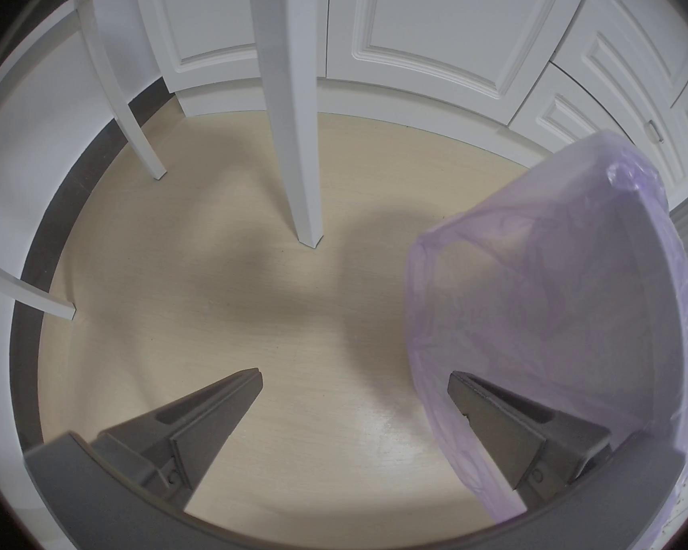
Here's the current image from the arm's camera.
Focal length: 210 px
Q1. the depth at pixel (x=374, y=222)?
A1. 29.8 centimetres.

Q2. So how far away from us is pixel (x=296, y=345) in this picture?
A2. 23.1 centimetres.

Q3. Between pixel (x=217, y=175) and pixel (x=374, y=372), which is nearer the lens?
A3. Pixel (x=374, y=372).

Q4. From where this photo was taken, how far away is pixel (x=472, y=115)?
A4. 33.0 centimetres.

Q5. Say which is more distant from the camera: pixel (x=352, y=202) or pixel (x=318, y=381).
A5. Pixel (x=352, y=202).

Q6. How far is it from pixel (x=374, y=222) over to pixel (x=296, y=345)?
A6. 19.9 centimetres.

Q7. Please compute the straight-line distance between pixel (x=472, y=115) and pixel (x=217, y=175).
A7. 53.3 centimetres.

